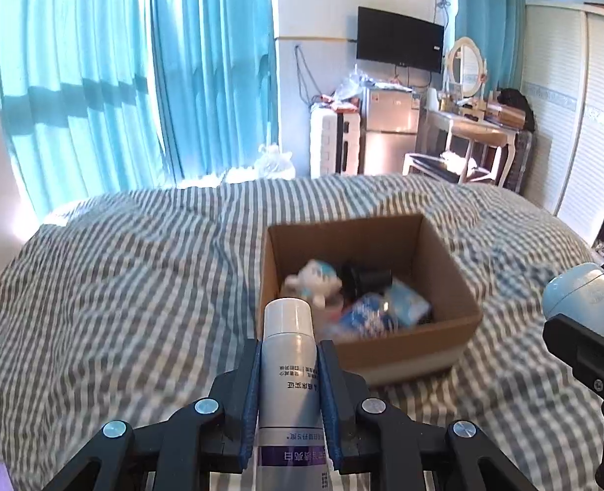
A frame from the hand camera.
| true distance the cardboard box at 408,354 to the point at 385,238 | 7 inches. |
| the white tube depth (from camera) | 4 inches. |
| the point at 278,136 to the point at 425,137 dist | 46 inches. |
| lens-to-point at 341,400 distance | 3 inches. |
